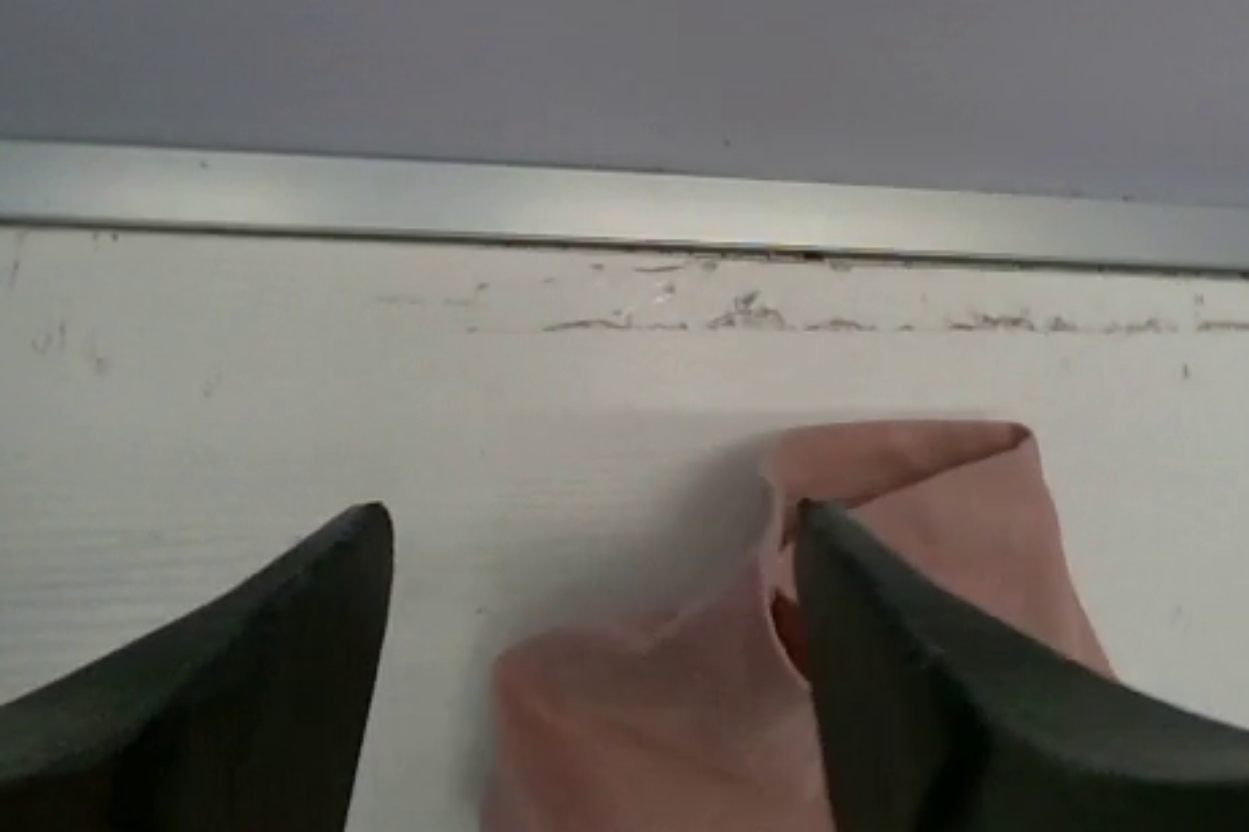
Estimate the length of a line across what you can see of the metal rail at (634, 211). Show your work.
True span ≈ 1.9 cm
Edges: (633, 243), (636, 173)
Span in the image = √((636 - 633)² + (243 - 173)²) = 70 px
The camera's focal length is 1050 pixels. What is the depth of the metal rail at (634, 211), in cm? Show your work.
Depth = focal length × true span / span in the image = 1050 × 1.9 / 70 = 28.5 cm
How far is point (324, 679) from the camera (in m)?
0.120
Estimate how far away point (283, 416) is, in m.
0.247
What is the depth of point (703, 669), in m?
0.250
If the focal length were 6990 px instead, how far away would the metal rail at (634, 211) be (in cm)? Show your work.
Depth = focal length × true span / span in the image = 6990 × 1.9 / 70 = 189.7 cm
